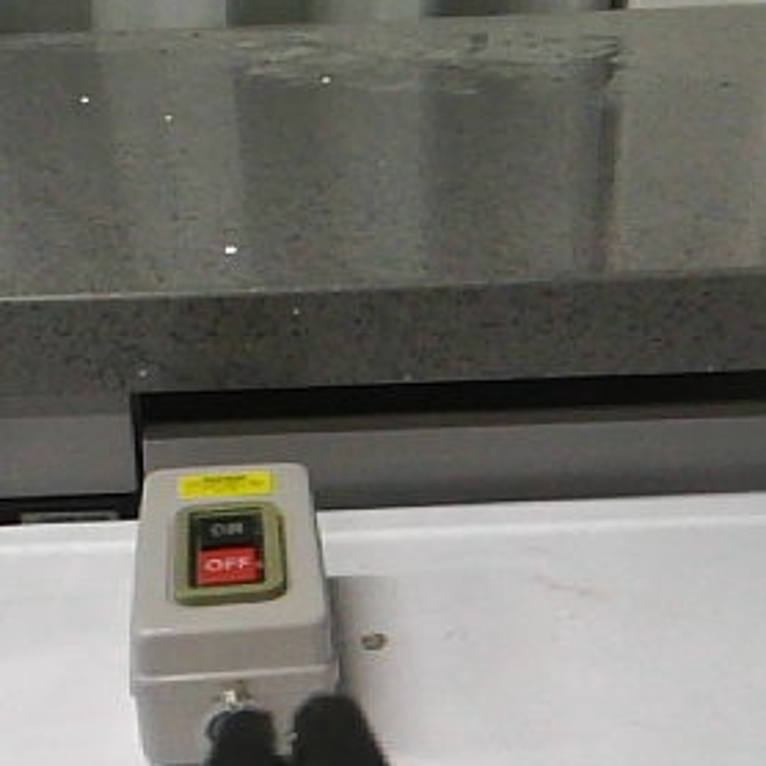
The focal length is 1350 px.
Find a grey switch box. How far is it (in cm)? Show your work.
Pixel: (235, 635)
Opposite edges: (132, 623), (326, 600)
Span in pixels = sqrt((326 - 132)**2 + (623 - 600)**2) = 195 px
Actual span ~ 5.6 cm
Depth = focal length * actual span / span in pixels = 1350 * 5.6 / 195 = 38.8 cm
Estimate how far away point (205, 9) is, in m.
1.070
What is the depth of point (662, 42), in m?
0.938
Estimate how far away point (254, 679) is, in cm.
38.4
